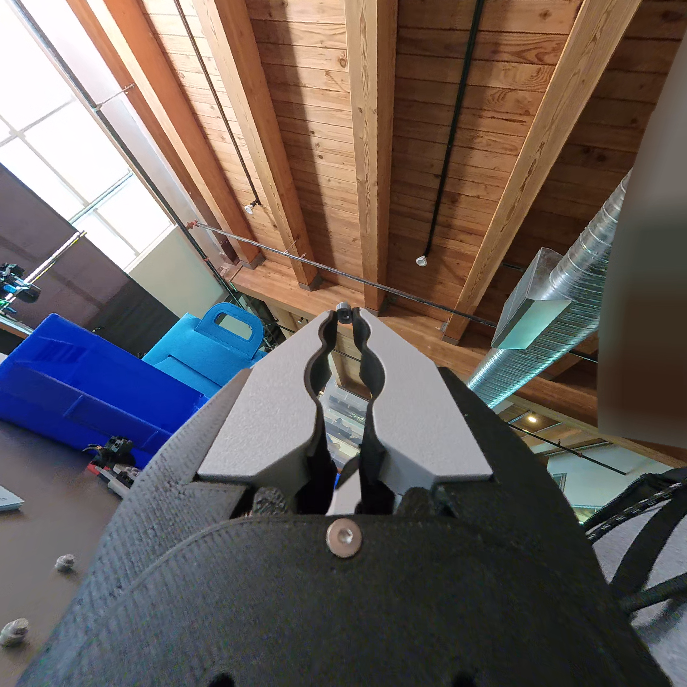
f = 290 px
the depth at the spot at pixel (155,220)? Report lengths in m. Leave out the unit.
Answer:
4.10
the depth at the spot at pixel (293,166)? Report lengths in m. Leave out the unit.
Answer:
3.24
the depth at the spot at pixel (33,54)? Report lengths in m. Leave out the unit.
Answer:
2.62
